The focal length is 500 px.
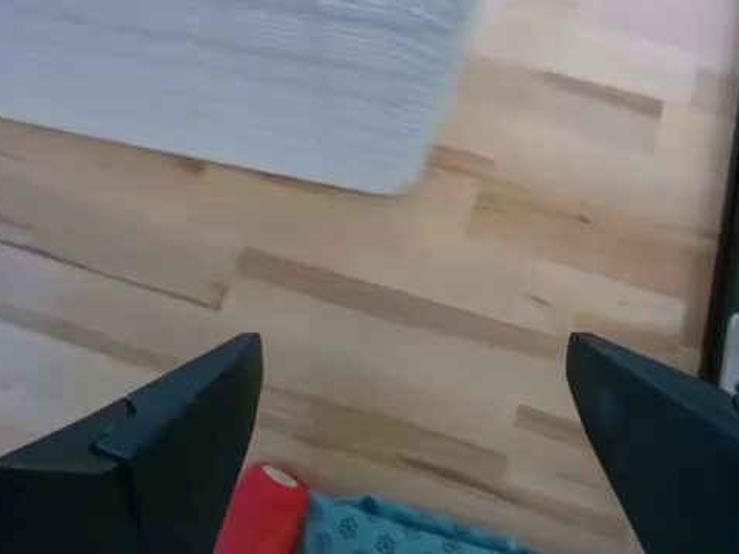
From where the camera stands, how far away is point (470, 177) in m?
0.32

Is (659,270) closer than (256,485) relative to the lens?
No

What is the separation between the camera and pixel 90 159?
331 millimetres

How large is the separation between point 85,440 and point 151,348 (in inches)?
10.07

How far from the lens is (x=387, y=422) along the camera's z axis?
28.6cm

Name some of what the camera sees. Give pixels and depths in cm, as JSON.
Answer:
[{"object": "red tube", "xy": [256, 508], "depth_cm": 25.2}]

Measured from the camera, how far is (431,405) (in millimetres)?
287

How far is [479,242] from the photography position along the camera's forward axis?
0.31 metres

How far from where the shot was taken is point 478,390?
28.9cm

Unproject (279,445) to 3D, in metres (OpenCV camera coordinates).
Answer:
(-0.051, 0.095, 0.285)

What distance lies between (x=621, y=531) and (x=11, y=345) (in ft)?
1.20

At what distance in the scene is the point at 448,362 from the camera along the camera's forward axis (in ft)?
0.96

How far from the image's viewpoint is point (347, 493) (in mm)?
278

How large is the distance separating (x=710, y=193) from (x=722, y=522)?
0.31 m

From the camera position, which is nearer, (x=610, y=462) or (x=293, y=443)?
(x=610, y=462)

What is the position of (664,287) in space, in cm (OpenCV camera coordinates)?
(17.9, 0.6, 29.9)

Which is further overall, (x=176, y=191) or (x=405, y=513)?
(x=176, y=191)
